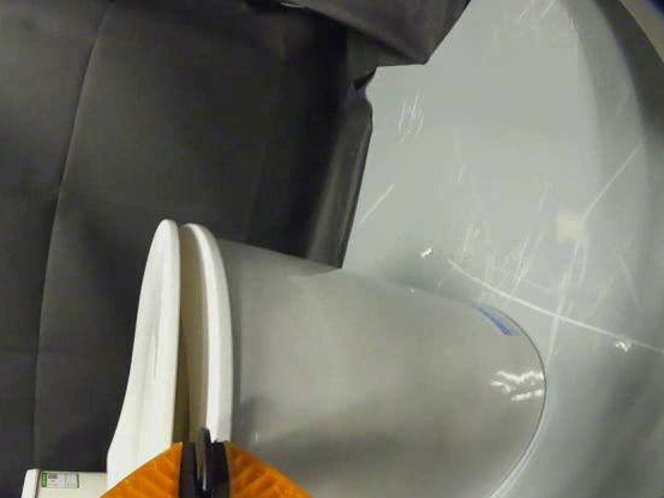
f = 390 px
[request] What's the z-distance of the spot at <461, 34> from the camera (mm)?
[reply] 539 millimeters
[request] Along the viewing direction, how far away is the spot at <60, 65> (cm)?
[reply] 50.2 centimeters
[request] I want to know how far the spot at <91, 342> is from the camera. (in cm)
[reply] 57.8 centimeters
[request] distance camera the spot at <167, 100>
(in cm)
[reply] 60.6 centimeters
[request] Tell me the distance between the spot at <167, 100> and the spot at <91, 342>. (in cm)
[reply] 52.1 centimeters
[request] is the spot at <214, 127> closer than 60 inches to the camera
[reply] yes
